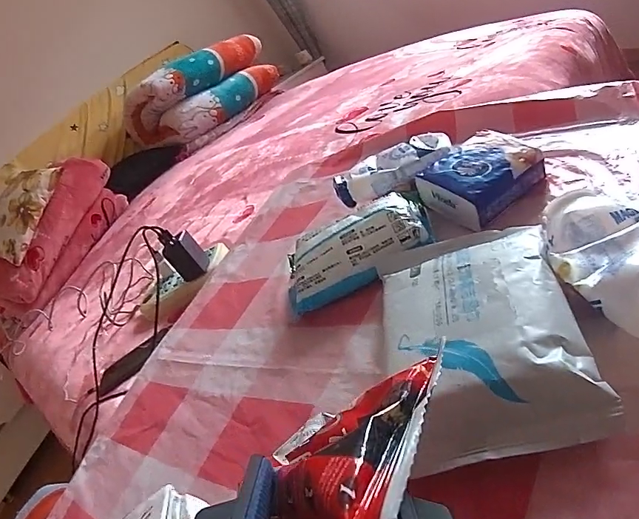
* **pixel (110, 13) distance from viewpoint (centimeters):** 217
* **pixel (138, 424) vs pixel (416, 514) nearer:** pixel (416, 514)
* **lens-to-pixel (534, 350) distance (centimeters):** 15
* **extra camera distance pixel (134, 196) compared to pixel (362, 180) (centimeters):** 152
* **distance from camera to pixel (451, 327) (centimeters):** 18
